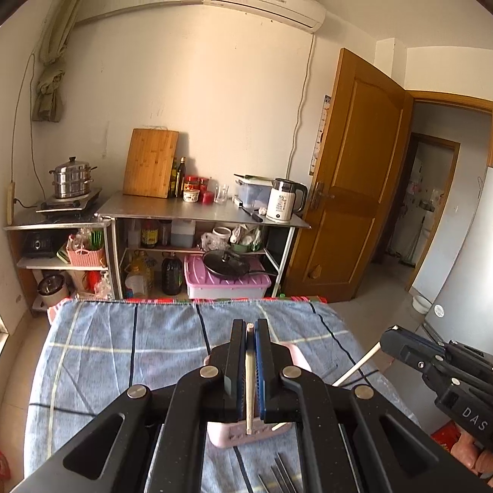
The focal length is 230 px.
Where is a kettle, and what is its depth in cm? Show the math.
Position in the image: (280, 208)
Endpoints: (283, 222), (291, 180)
Apparent size = √((291 − 283)² + (222 − 180)²) = 43 px
True size ≈ 24.2 cm
Depth = focal length × true size / apparent size = 230 × 24.2 / 43 = 129.4 cm
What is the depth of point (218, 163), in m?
1.471
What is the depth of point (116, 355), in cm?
39.7
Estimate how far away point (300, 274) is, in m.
1.715
